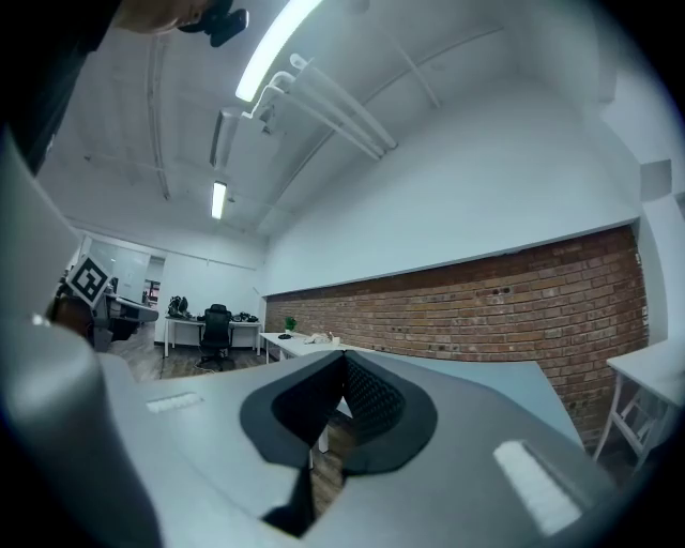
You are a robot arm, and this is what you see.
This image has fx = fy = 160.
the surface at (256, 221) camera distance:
11 feet
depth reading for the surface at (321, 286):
6 feet
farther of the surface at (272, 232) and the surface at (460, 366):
the surface at (272, 232)
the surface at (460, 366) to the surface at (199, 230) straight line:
15 feet
